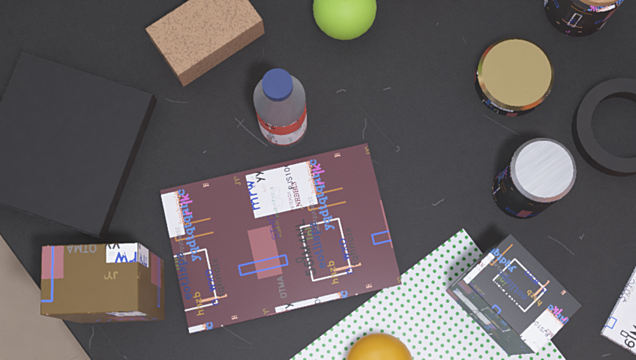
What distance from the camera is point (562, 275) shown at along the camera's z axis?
1110mm

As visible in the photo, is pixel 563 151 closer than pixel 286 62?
Yes

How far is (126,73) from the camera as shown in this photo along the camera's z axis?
1.16 m

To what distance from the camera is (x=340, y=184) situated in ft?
3.67

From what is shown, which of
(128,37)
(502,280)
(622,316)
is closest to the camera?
(502,280)

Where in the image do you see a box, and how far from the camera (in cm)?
(514, 298), 96.1 cm

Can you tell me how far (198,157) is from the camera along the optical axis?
1136 millimetres

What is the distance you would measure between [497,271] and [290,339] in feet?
0.84

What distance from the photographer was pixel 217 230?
3.639ft

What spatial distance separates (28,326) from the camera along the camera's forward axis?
1.71 m

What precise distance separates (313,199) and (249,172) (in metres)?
0.08

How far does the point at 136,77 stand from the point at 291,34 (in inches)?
7.29

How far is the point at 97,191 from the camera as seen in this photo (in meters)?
1.10

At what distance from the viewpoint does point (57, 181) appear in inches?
43.35

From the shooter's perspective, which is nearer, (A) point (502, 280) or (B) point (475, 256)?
(A) point (502, 280)

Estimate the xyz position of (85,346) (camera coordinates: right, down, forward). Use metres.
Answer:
(-0.254, 0.182, 1.097)

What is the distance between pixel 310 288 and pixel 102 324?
23.1 cm

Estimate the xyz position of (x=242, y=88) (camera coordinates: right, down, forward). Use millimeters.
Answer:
(-86, -105, 1151)
